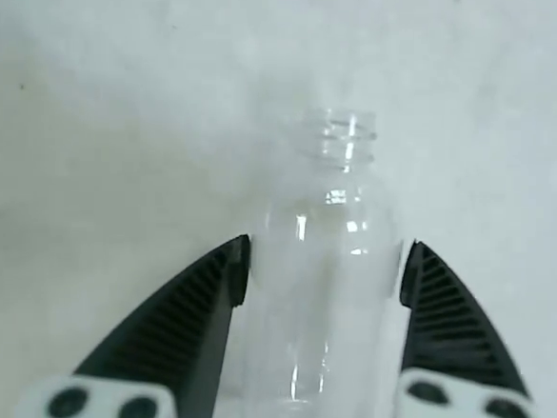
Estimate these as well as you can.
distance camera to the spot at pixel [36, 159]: 13 centimetres
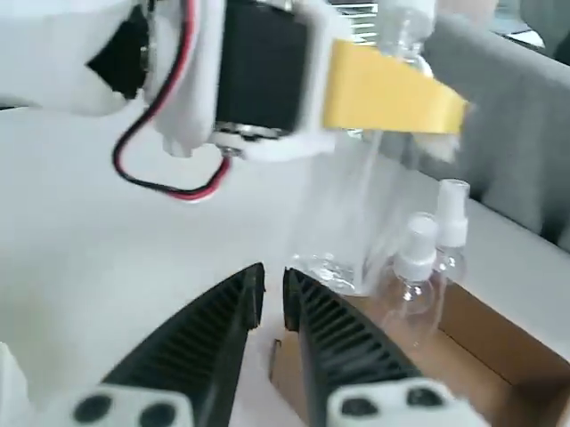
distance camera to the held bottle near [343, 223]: 45 centimetres
